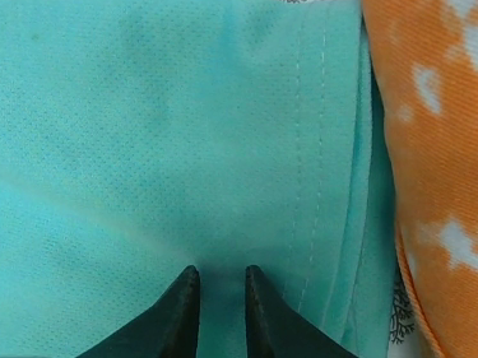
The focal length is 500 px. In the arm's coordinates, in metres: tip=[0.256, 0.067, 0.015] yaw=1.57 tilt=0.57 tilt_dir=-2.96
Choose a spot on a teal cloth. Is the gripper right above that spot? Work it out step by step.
Teal cloth: at (35, 153)
Where the gripper would land: (223, 269)
Error right in the image ~ -0.055 m
Error up in the image ~ 0.036 m
Image right, in the arm's axes = (cos(yaw), sin(yaw)) = (cos(1.57), sin(1.57)) = (0.001, 1.000)
Image up, in the arm's axes = (-sin(yaw), cos(yaw)) = (-1.000, 0.001)
Move = error right * image right + error up * image up = -0.055 * (0.001, 1.000) + 0.036 * (-1.000, 0.001) = (-0.036, -0.055) m
New position = tip + move = (0.256, 0.067) + (-0.036, -0.055) = (0.220, 0.012) m
Length of the move = sqrt((-0.036)**2 + (-0.055)**2) = 0.066 m
Lined up (within 0.02 m)? 0.066 >= 0.02, so no
